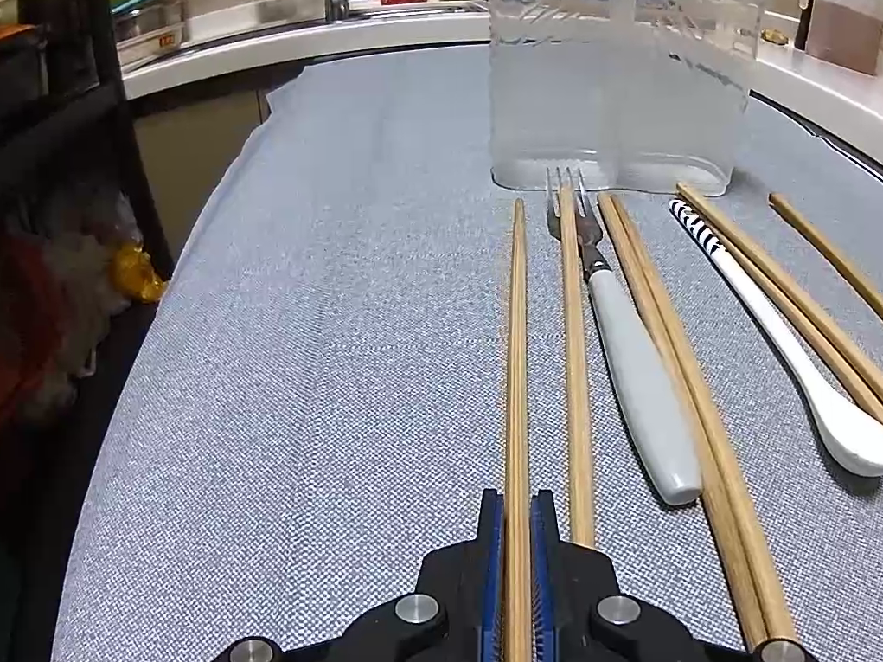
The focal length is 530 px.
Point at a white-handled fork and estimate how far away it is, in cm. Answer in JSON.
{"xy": [631, 363], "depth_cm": 16.1}
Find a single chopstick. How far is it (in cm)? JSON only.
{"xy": [575, 363], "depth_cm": 17.0}
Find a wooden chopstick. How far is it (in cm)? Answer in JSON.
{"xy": [516, 363], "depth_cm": 17.1}
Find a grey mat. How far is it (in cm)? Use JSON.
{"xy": [346, 329], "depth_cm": 18.3}
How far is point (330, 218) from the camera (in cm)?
24.8
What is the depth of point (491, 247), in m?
0.227
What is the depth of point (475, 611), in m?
0.077
